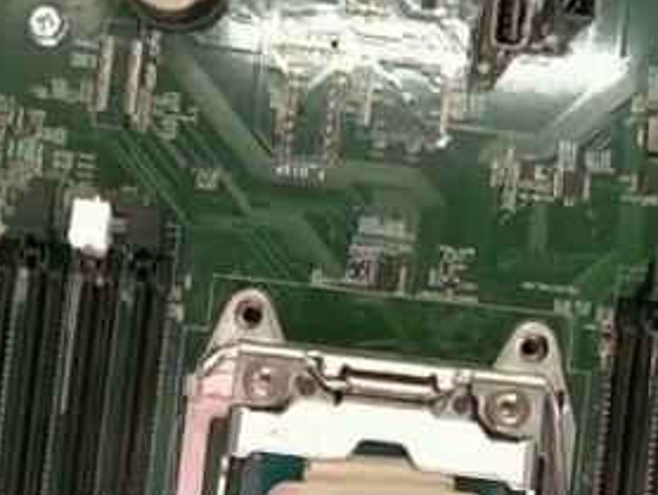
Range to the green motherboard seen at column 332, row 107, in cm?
18.9 cm
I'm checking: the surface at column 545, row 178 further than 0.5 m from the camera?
No
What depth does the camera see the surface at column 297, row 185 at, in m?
0.187 m
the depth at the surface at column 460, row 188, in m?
0.188 m
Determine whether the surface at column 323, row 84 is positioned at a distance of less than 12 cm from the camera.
No
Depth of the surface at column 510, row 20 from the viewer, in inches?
7.1 in
